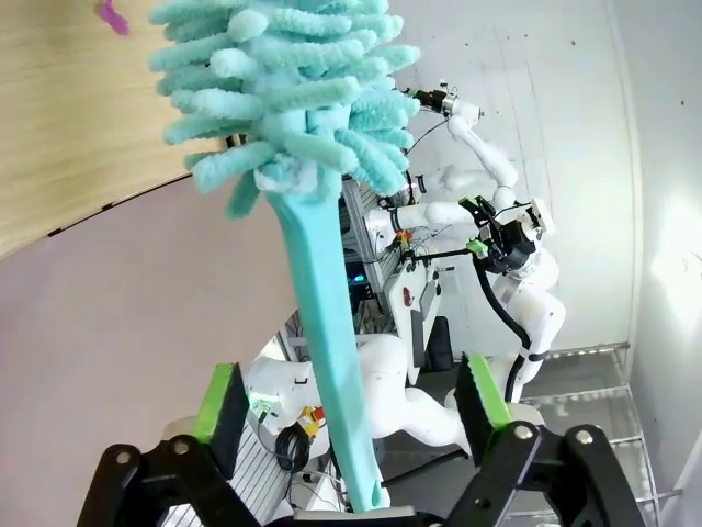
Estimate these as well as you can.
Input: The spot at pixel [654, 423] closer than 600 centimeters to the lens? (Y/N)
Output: Y.
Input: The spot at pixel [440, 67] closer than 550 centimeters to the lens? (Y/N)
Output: Y.
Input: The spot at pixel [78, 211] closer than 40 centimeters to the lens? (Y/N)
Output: Y.
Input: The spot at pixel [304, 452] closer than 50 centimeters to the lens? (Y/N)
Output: N.
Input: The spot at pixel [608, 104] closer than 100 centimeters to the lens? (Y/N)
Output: N.
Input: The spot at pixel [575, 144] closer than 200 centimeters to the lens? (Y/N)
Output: N.
